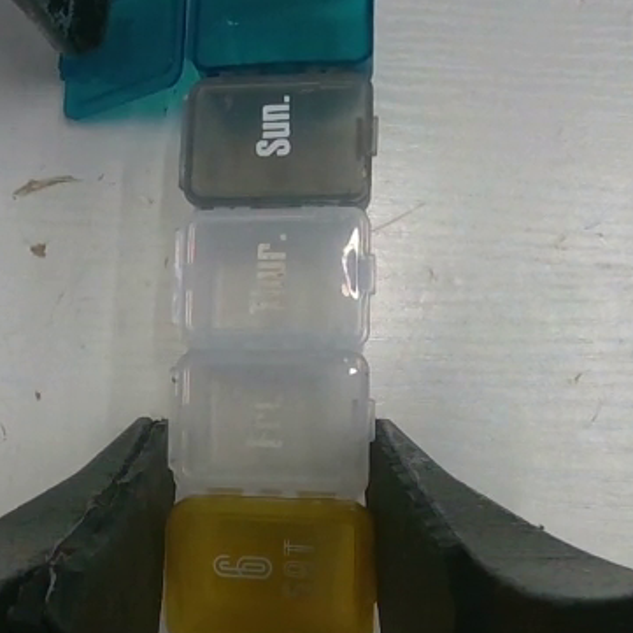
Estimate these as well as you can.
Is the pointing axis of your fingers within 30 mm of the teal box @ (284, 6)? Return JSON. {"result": false}
